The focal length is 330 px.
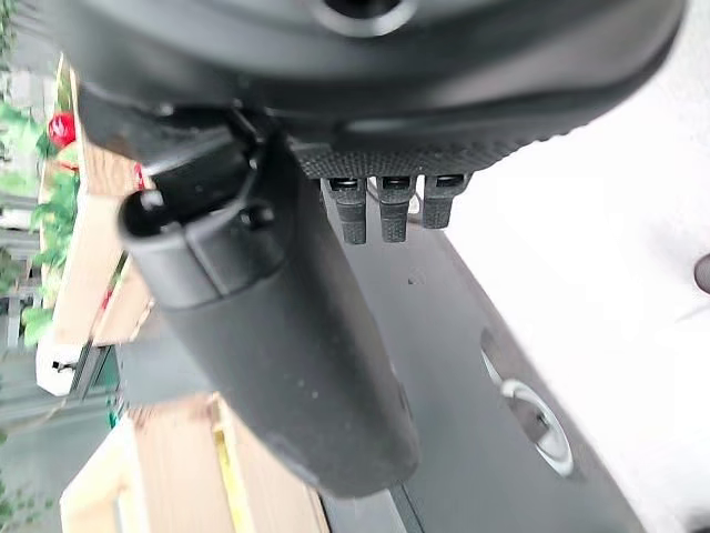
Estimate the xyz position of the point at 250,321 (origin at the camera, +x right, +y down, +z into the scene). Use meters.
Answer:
(-0.018, 0.008, 0.061)

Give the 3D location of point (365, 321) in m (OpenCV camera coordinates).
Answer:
(0.004, 0.011, 0.085)

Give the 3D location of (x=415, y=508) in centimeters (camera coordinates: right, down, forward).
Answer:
(5.6, 19.7, 28.7)

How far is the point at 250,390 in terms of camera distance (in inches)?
2.73

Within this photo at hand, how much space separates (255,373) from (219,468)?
0.898 ft

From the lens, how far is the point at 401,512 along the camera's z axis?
276mm

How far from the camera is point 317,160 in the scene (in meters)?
0.072

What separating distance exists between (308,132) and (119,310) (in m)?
0.634

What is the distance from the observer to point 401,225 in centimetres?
16.2

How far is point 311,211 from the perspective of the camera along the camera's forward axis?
68 millimetres

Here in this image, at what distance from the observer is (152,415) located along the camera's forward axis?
0.277 metres

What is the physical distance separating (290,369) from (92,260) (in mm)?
493

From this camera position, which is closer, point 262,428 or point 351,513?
point 262,428

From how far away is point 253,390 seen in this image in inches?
2.73

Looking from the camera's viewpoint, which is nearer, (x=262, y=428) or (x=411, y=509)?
(x=262, y=428)

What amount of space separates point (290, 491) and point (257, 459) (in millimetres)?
42

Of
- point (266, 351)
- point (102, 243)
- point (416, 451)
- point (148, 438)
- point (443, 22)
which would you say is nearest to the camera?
point (443, 22)

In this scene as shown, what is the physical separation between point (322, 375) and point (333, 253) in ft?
0.088

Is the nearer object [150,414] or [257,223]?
[257,223]

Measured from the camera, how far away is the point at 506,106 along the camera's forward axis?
1.97 inches

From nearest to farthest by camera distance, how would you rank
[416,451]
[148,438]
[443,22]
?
[443,22]
[416,451]
[148,438]

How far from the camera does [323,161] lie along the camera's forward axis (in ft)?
0.241

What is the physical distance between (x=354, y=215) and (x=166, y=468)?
0.254m
